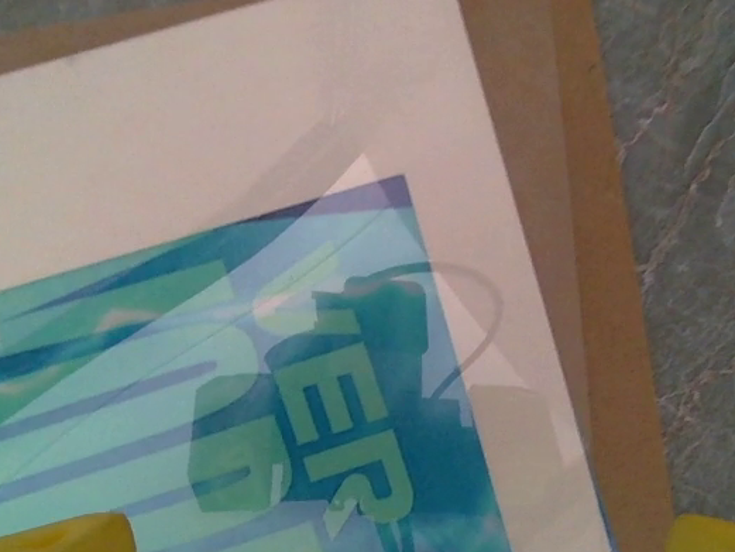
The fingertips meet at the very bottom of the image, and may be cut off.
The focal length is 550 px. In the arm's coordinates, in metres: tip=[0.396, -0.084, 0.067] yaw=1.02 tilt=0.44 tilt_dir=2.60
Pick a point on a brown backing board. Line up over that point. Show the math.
Brown backing board: at (596, 211)
Where the gripper would land: (401, 468)
Offset right in the image ≈ 0.051 m
Offset up in the image ≈ 0.066 m
Image right, in the arm's axes = (cos(yaw), sin(yaw)) = (cos(1.02), sin(1.02)) = (0.523, 0.852)
Image up, in the arm's axes = (-sin(yaw), cos(yaw)) = (-0.852, 0.523)
Move = offset right × image right + offset up × image up = 0.051 × (0.523, 0.852) + 0.066 × (-0.852, 0.523) = (-0.030, 0.078) m
New position = tip + move = (0.396, -0.084) + (-0.030, 0.078) = (0.366, -0.006) m
Distance to move = √((-0.030)² + 0.078²) = 0.084 m
Already lined up (within 0.02 m)? 0.084 ≥ 0.02, so no
